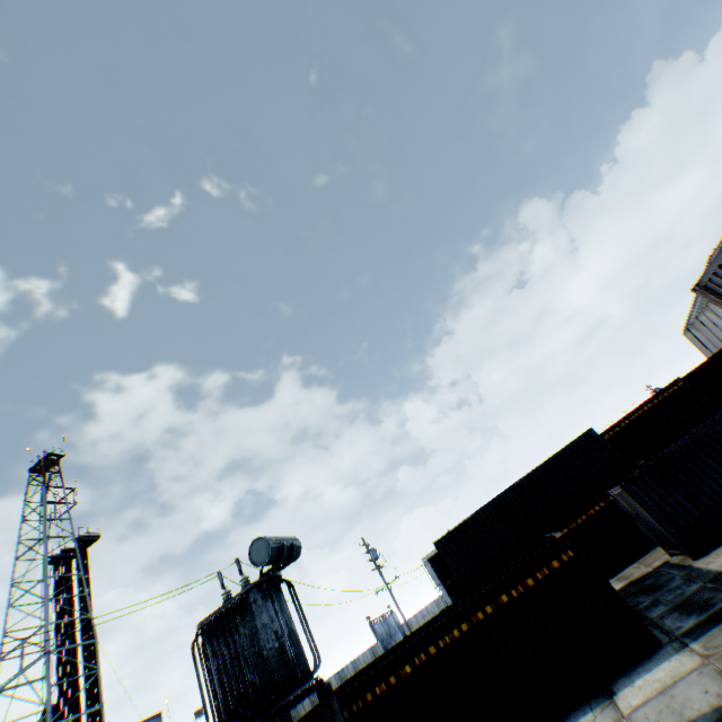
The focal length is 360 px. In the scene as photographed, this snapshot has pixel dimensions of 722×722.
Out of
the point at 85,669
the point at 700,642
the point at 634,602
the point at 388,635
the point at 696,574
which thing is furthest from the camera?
the point at 388,635

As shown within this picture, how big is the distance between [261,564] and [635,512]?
14.8 meters

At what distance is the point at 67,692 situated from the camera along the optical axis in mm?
30766

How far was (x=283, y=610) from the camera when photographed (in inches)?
409

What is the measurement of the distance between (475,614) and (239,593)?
22.9ft

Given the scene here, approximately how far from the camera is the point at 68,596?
3186 centimetres

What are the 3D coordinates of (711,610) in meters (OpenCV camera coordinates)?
(8.68, 6.19, 8.95)

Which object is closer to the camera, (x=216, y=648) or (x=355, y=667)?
(x=216, y=648)

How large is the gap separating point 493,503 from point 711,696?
654 inches

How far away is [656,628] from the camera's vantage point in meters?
9.97

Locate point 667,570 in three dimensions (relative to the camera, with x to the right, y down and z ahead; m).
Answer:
(11.49, 7.85, 13.54)

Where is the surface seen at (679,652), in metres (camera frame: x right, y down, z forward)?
(7.26, 6.64, 8.22)

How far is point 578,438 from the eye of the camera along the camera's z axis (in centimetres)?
2228

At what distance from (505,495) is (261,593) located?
1705cm

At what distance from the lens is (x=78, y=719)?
29.8m

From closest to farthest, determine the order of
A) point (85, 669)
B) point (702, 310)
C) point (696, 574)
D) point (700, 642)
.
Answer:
1. point (700, 642)
2. point (696, 574)
3. point (85, 669)
4. point (702, 310)

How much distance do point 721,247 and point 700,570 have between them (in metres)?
10.1

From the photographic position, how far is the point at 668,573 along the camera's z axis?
43.1ft

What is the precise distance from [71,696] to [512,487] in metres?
40.8

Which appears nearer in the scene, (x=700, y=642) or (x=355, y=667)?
(x=700, y=642)

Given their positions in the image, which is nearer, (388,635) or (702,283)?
(702,283)

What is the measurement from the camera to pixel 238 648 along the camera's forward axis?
9.46m

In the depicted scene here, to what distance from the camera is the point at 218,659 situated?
398 inches
